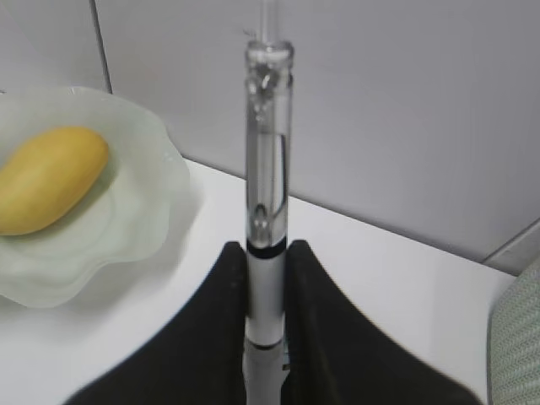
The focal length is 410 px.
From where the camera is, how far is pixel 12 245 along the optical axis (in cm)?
34.0

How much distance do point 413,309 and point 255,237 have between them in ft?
1.005

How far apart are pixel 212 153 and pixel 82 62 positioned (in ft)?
0.468

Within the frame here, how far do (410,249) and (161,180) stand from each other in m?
0.243

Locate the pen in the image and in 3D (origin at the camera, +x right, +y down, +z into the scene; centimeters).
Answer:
(268,194), at (-0.1, 0.2, 9.3)

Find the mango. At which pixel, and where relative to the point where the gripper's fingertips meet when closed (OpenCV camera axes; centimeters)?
(46,176), offset (-17.7, -3.3, 21.0)

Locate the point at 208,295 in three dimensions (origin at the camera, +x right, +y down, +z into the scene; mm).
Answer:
(-13, 23, 88)

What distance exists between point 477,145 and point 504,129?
0.023m

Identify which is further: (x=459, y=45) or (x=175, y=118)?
(x=175, y=118)

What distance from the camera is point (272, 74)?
0.084 metres

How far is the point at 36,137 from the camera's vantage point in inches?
13.90

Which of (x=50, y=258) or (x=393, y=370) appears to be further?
(x=50, y=258)

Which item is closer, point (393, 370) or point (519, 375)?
point (393, 370)

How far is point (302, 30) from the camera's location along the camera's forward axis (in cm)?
28.3

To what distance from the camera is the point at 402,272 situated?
1.252 feet

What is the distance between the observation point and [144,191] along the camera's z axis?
0.377m

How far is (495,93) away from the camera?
0.897 feet

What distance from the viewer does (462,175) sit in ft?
1.107

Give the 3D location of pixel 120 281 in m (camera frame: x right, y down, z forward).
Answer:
(-0.122, 0.077, 0.335)
